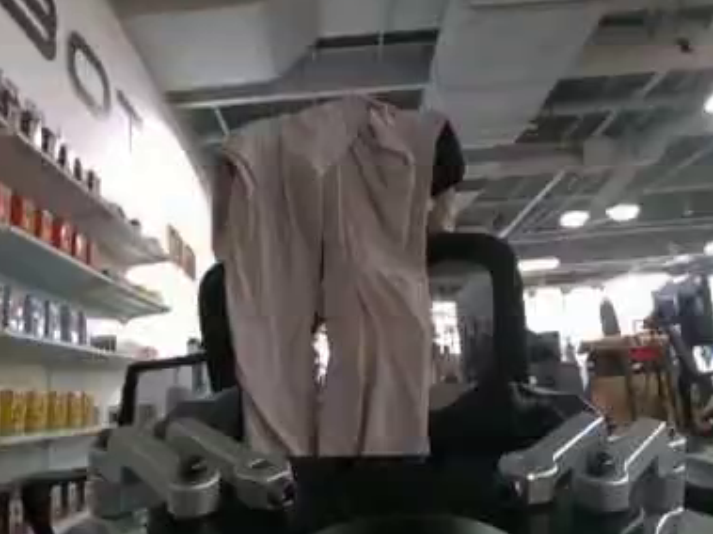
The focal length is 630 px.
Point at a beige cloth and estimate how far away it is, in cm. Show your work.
Pixel: (328, 273)
Edge pixels: (226, 272), (427, 282)
Size in the image = sqrt((427 - 226)^2 + (282 - 272)^2) = 201 px
True size: about 25.4 cm
Depth = focal length * true size / size in the image = 630 * 25.4 / 201 = 79.6 cm
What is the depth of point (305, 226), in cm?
81.5
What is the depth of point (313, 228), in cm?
81.2
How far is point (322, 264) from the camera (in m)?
0.81
